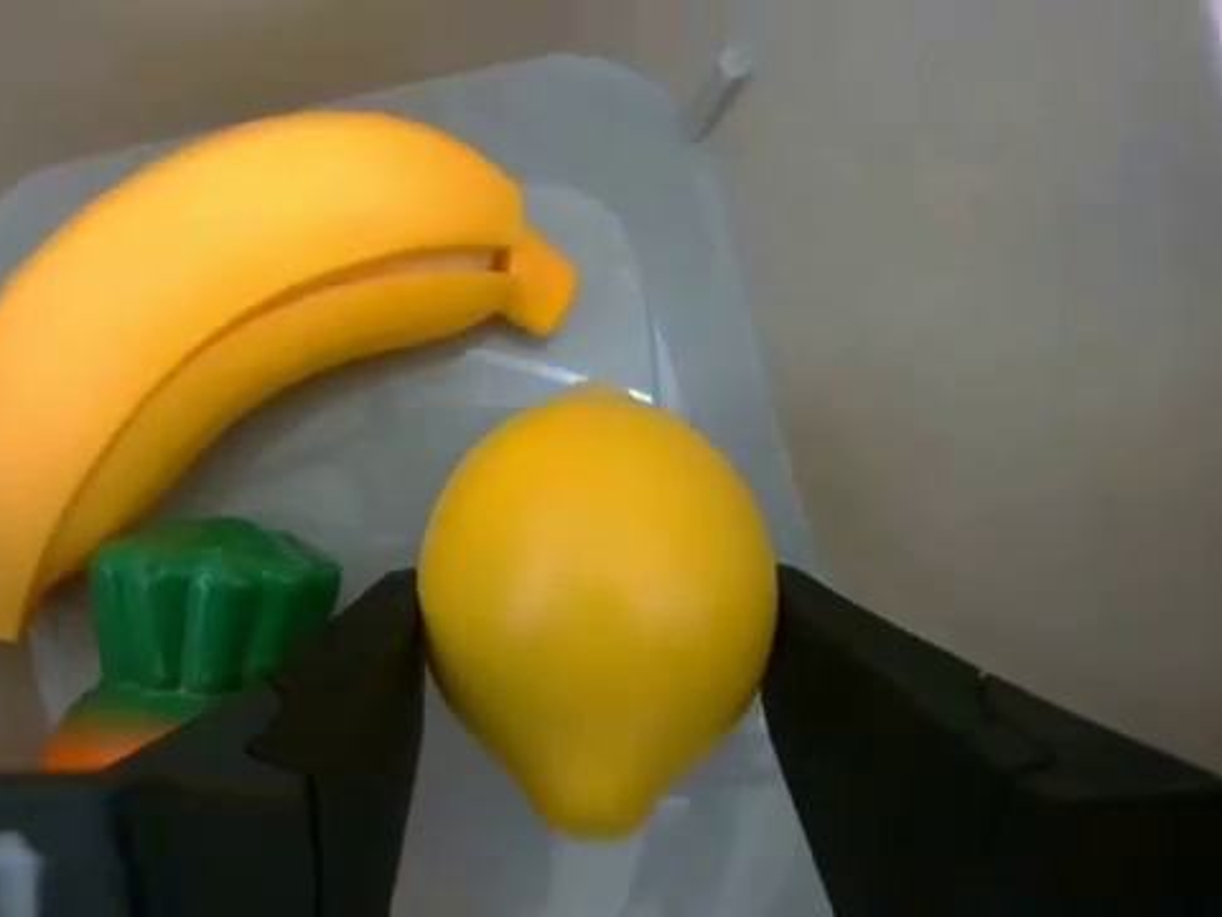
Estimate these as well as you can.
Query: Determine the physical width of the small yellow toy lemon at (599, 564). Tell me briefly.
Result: The small yellow toy lemon at (599, 564): about 4.1cm.
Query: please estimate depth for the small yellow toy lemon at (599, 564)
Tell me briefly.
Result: Approximately 8.2cm.
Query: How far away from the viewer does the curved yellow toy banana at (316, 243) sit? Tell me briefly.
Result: 10.1cm or so.
